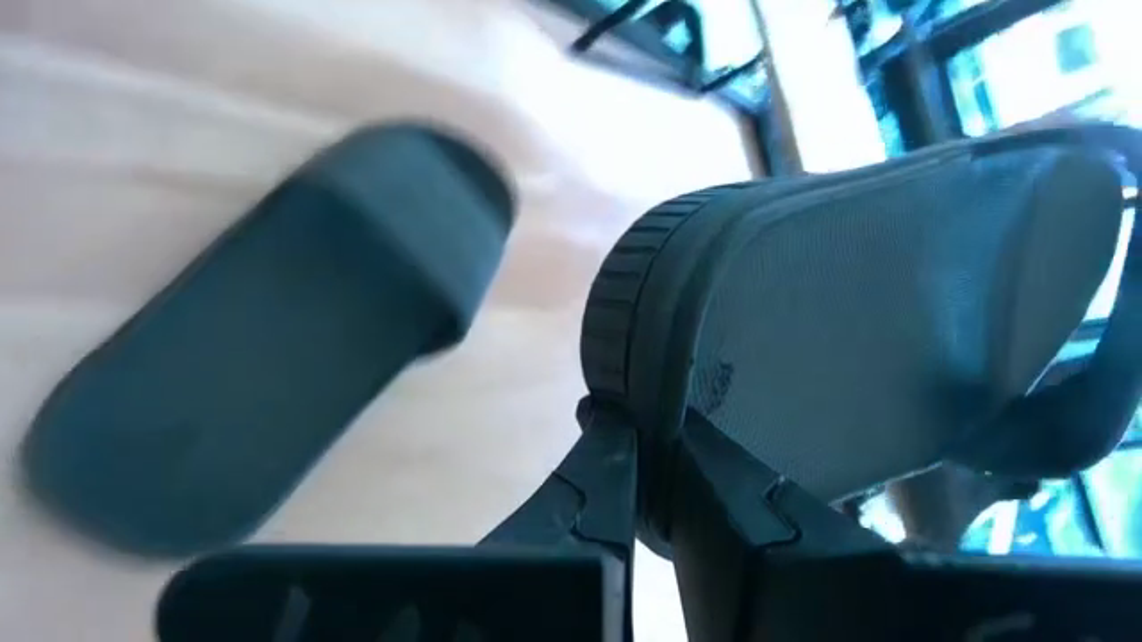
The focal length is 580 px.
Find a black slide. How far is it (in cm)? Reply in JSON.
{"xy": [188, 425], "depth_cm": 18.2}
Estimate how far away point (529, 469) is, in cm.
32.3
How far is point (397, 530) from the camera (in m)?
0.26
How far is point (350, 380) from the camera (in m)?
0.22
